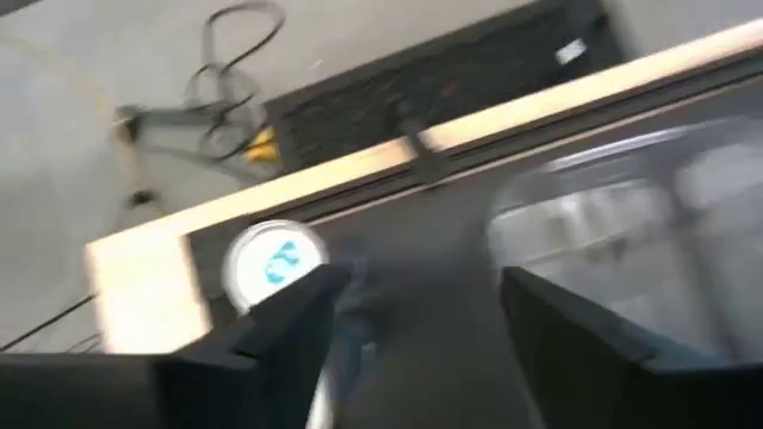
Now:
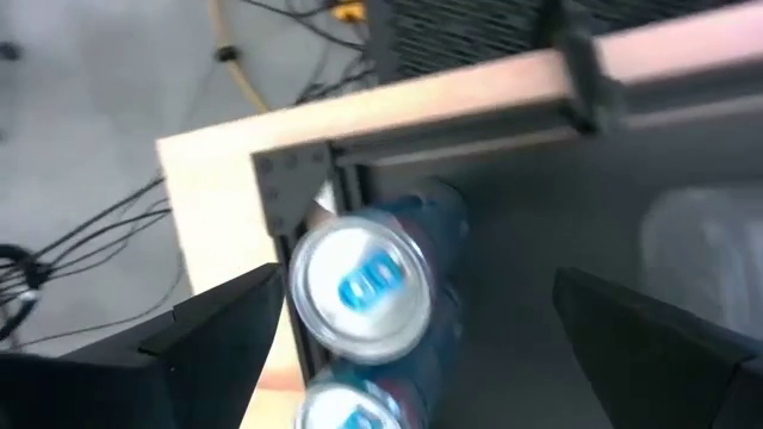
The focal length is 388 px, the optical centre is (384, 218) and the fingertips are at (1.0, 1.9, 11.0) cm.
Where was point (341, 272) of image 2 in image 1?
[267, 260]
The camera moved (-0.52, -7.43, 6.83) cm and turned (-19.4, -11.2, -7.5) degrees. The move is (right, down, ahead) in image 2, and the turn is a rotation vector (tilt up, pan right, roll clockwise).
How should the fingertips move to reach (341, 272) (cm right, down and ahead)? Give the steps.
In image 1: (267, 260)
Lens distortion: small
With the camera's turn undone = (267, 260) rotated by (19.4, 11.2, 7.5) degrees = (349, 117)
Parallax in y = 117 - 272 = -155 px
Pixels from centre = 117 - 218 = -101 px
Depth = (focal length * move down - pixels from centre * move ahead) / parallax = (388 * (-7.43) - (-101) * 6.83) / (-155) = (-2882.84 - (-689.83)) / (-155) = -2193.01 / (-155) = 14.1 cm
Right of the camera = (x - centre x) * depth / focal length = (341 - 384) * 14.1 / 388 = -1.6 cm
Down from the camera = (y - centre y) * depth / focal length = (272 - 218) * 14.1 / 388 = 2.0 cm
From the fingertips = (right, down, depth) - fingertips = (-1.6, 2.0, 14.1) - (1.0, 1.9, 11.0) = (-2.6, 0.1, 3.1) cm
Between the fingers? no
